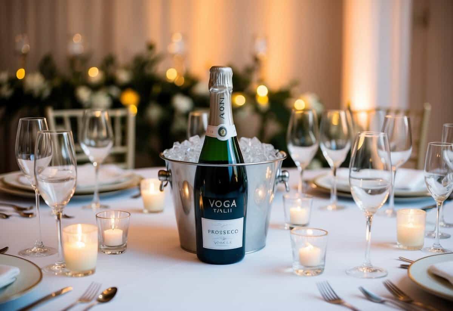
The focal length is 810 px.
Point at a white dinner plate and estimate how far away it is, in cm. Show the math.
Pixel: (346, 188)
Edge pixels: (313, 181), (429, 195)
Size in the image = √((429 - 313)² + (195 - 181)²) = 117 px
True size ≈ 25.1 cm
Depth = focal length · true size / size in the image = 810 · 25.1 / 117 = 173.8 cm
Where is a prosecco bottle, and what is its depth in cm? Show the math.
Pixel: (221, 180)
Edge pixels: (219, 263), (221, 67)
Size in the image = √((221 - 219)² + (263 - 67)²) = 196 px
True size ≈ 30.6 cm
Depth = focal length · true size / size in the image = 810 · 30.6 / 196 = 126.5 cm
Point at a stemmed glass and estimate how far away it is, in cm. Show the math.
Pixel: (370, 187)
Edge pixels: (366, 277), (372, 133)
Size in the image = √((372 - 366)² + (277 - 133)²) = 144 px
True size ≈ 21.9 cm
Depth = focal length · true size / size in the image = 810 · 21.9 / 144 = 123.2 cm
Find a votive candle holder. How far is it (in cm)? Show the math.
Pixel: (80, 249)
Edge pixels: (80, 223), (80, 276)
Size in the image = 276 - 223 = 53 px
True size ≈ 8.0 cm
Depth = focal length · true size / size in the image = 810 · 8.0 / 53 = 122.3 cm
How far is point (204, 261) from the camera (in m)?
1.278
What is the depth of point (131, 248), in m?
1.355
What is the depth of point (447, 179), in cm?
132.6
